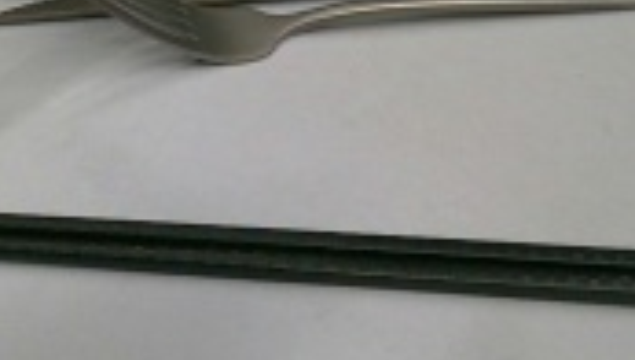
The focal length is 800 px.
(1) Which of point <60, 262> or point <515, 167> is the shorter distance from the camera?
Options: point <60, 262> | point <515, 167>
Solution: point <60, 262>
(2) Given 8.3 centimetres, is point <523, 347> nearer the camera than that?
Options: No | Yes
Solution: No
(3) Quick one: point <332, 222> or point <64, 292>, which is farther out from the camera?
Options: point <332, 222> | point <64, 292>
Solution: point <332, 222>
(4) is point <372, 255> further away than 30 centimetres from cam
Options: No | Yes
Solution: No
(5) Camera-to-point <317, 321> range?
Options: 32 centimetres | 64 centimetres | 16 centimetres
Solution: 16 centimetres
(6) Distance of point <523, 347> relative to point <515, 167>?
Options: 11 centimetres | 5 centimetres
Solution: 5 centimetres
